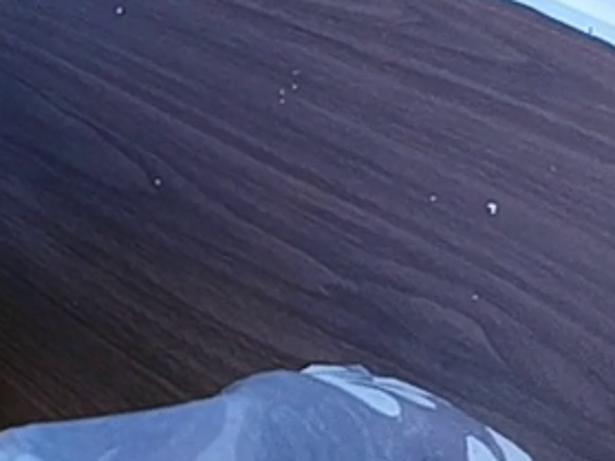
Check whether the distance from the camera to the spot at [452, 265] is below 28 inches.

Yep.

how much behind the spot at [543, 164] is the spot at [309, 3]
Report lengths in inches.

2.9

I'd like to know the distance between the spot at [452, 265] and the spot at [27, 356]. Report lengths in inches.

8.6

Along the viewing direction, how far away is the spot at [567, 38]? Report lengths in inches.

17.9

How far does the spot at [27, 356] lie from the point of view of this shot? Report lengths in inches.

14.0

Using depth, how far is the spot at [181, 259] from the spot at [543, 164]? Report lengths in inches.

8.0

What's the depth of the spot at [318, 201] in this frame? Report lengths in inches.

15.5

What's the distance from my viewpoint to the spot at [181, 259]? Report lengths in inches.

15.0

